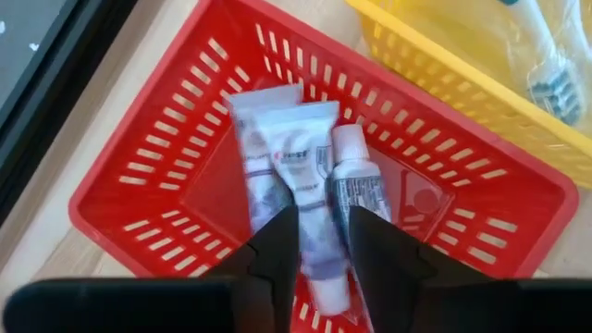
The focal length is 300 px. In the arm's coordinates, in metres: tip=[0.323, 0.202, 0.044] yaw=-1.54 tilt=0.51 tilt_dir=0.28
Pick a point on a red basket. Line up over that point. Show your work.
Red basket: pixel (166, 166)
Going straight down, the gripper lands at: (329, 220)
Gap right in the picture ≈ -0.079 m
Gap up in the picture ≈ 0.025 m
Picture right, in the arm's axes = (cos(yaw), sin(yaw)) = (cos(-1.54), sin(-1.54)) = (0.031, -1.000)
Picture up, in the arm's axes = (-sin(yaw), cos(yaw)) = (1.000, 0.031)
Move = gap right · picture right + gap up · picture up = -0.079 · (0.031, -1.000) + 0.025 · (1.000, 0.031) = (0.023, 0.080) m
Target = tip + move = (0.323, 0.202) + (0.023, 0.080) = (0.346, 0.282) m
Distance to move = √(0.023² + 0.080²) = 0.083 m
Lined up before moving (within 0.02 m)? 0.083 ≥ 0.02, so no
